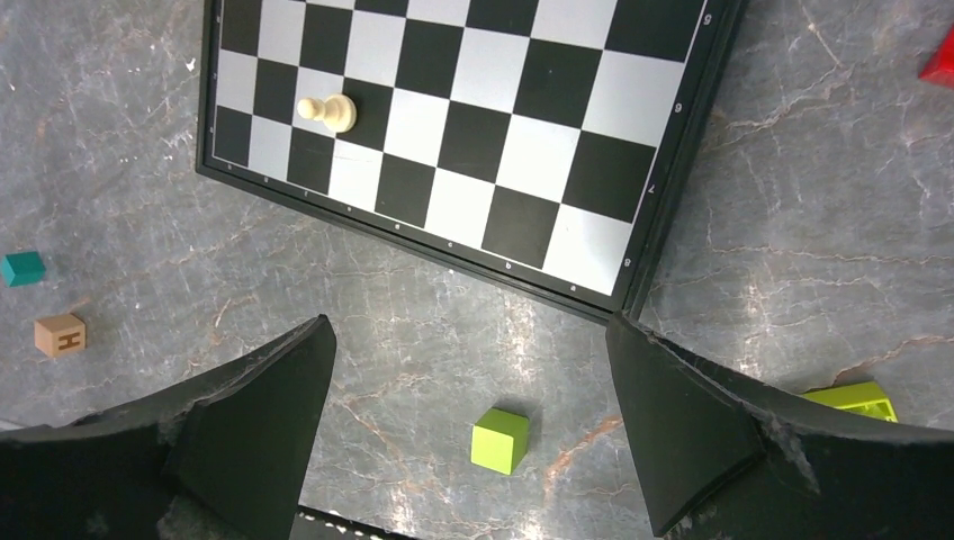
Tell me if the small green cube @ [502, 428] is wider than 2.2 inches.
No
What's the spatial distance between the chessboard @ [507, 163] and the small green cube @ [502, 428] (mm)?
146 millimetres
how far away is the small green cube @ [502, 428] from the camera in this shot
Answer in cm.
27.5 centimetres
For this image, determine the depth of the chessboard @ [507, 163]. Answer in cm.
24.4 centimetres
